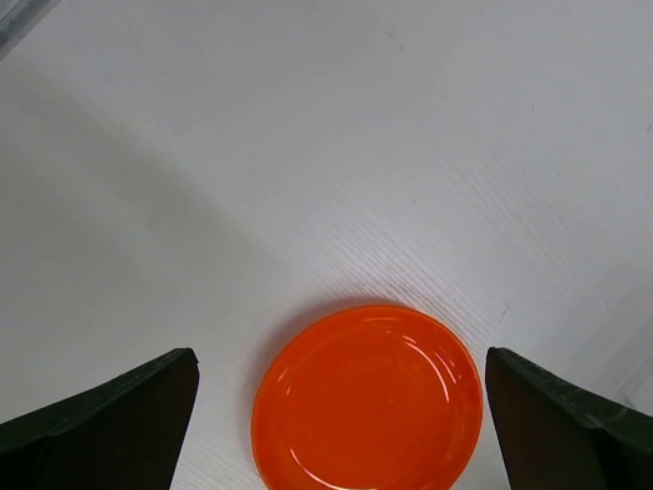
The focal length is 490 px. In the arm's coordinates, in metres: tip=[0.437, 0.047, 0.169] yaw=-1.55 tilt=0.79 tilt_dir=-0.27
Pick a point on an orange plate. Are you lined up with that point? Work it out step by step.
Orange plate: at (368, 411)
Where the gripper would land if lowered straight down: (278, 300)
Gap right in the picture ≈ 0.055 m
Gap up in the picture ≈ -0.075 m
Picture right, in the arm's axes = (cos(yaw), sin(yaw)) = (cos(-1.55), sin(-1.55)) = (0.021, -1.000)
Picture up, in the arm's axes = (-sin(yaw), cos(yaw)) = (1.000, 0.021)
Move = gap right × picture right + gap up × picture up = 0.055 × (0.021, -1.000) + (-0.075) × (1.000, 0.021) = (-0.074, -0.057) m
New position = tip + move = (0.437, 0.047) + (-0.074, -0.057) = (0.363, -0.010) m
Distance to move = √((-0.074)² + (-0.057)²) = 0.093 m
Lined up (within 0.02 m)? 0.093 ≥ 0.02, so no
